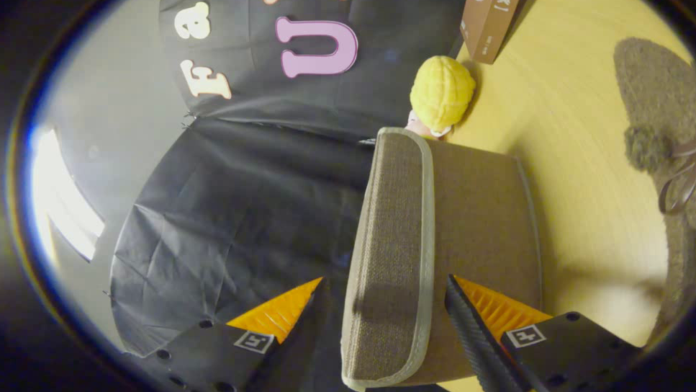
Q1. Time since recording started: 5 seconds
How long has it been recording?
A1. It has been recording for 5 seconds.

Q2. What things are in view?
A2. A brown fabric box with pale trim, black fabric, colourful letters, a yellow-topped soft toy, a brown box-like item, a fuzzy brown item with a pom-pom, and two orange-tipped gripper fingers.

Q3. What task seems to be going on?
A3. The gripper seems to be reaching to grasp or move the brown fabric box.

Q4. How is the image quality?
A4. Slightly soft, with fisheye distortion and dark corners

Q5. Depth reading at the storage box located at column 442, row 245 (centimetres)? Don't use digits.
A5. sixteen centimetres

